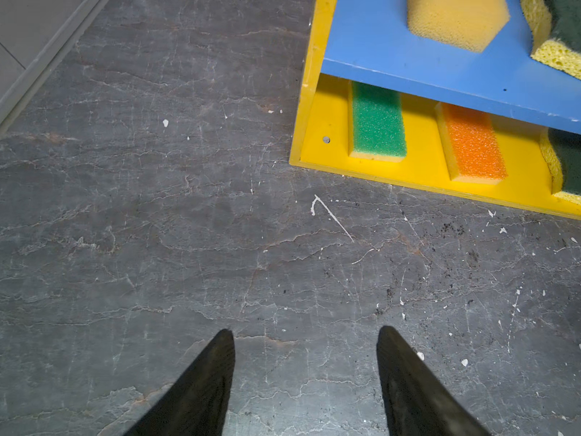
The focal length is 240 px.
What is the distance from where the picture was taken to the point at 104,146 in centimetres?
29.0

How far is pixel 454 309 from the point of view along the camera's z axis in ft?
0.877

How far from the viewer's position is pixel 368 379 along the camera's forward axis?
240 millimetres

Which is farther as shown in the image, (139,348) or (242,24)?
(242,24)

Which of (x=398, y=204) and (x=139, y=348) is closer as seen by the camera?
(x=139, y=348)

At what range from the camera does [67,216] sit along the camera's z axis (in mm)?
263

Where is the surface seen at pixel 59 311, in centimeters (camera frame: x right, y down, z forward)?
(-20.5, 7.8, 23.7)

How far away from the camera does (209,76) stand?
33.6 centimetres

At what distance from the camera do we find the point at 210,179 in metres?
0.289

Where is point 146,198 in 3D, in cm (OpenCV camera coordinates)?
(-15.4, -2.0, 27.6)

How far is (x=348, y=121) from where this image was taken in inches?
12.54

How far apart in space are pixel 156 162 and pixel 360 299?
27.1 centimetres

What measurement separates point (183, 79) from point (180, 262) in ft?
0.749

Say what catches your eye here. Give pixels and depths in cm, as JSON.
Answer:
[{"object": "dark-green wavy sponge", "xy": [580, 169], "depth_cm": 30.6}]

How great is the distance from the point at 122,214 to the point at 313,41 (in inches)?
9.60

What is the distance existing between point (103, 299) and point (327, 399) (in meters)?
0.226

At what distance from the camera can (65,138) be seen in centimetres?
28.9

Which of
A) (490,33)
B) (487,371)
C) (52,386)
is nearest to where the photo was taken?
(490,33)
